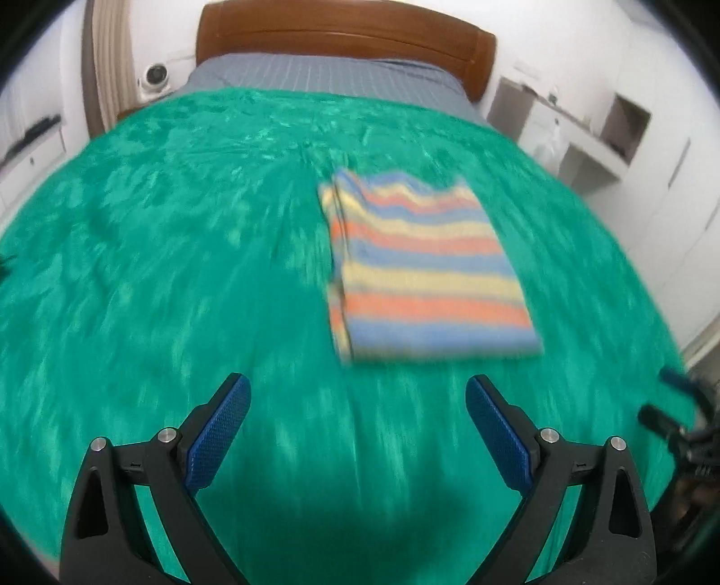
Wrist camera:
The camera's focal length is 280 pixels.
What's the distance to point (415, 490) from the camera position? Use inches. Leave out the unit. 6
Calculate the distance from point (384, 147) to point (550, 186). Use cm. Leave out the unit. 46
